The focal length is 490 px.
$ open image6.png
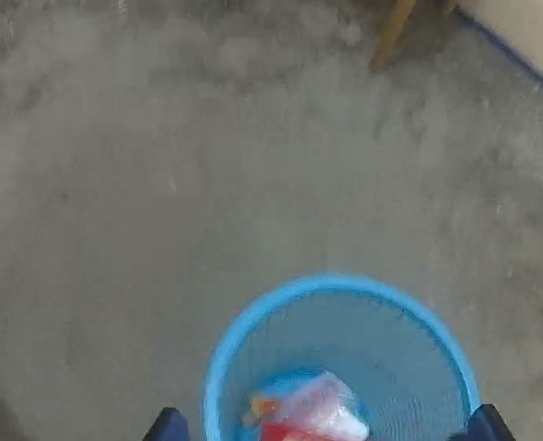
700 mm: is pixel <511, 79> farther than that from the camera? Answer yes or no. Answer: yes
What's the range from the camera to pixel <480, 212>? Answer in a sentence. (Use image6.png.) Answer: Measured from the camera, pixel <480, 212> is 781 mm away.
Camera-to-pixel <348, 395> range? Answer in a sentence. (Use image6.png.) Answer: The distance between the lens and pixel <348, 395> is 544 mm.
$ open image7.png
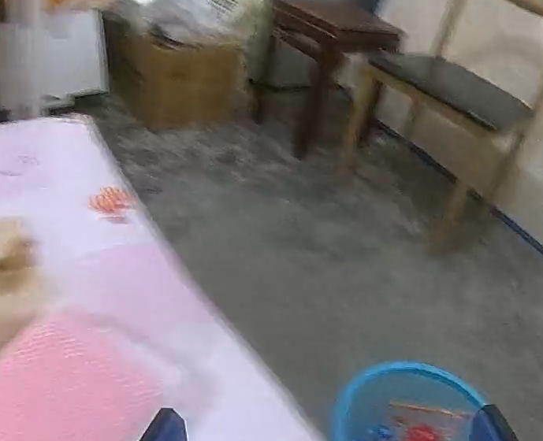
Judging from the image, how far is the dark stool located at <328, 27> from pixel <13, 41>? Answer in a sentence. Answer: The estimated distance from pixel <13, 41> to the dark stool located at <328, 27> is 955 mm.
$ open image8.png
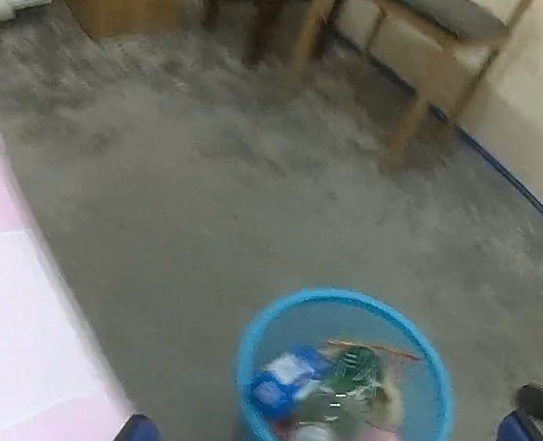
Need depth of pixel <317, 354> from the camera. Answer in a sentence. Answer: Measured from the camera, pixel <317, 354> is 613 mm away.
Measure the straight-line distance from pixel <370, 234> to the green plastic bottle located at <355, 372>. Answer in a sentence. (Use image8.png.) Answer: The segment joining pixel <370, 234> and the green plastic bottle located at <355, 372> has a length of 477 mm.
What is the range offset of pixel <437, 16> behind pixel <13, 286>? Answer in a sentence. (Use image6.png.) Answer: The depth gap between pixel <13, 286> and the farther pixel <437, 16> is 488 mm.
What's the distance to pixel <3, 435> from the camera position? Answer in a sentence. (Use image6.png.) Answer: The distance from the camera to pixel <3, 435> is 500 mm.
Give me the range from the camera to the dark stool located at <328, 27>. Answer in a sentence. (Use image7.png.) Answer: The range from the camera to the dark stool located at <328, 27> is 1262 mm.
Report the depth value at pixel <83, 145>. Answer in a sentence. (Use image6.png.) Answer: Along the camera's viewing axis, pixel <83, 145> is 734 mm out.
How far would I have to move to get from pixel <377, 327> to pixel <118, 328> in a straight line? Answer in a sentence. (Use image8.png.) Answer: Measured point to point, pixel <377, 327> and pixel <118, 328> are 395 mm apart.
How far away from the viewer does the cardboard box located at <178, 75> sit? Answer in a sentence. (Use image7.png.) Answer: The distance from the camera to the cardboard box located at <178, 75> comes out to 1398 mm.
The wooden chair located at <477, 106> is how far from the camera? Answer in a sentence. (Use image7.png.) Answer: The depth of the wooden chair located at <477, 106> is 1044 mm.
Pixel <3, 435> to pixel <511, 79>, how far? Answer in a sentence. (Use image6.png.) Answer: Pixel <3, 435> and pixel <511, 79> are 1197 mm apart.
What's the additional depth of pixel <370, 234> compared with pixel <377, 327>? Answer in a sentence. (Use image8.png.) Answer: From the viewpoint, pixel <370, 234> is farther than pixel <377, 327> by approximately 388 mm.
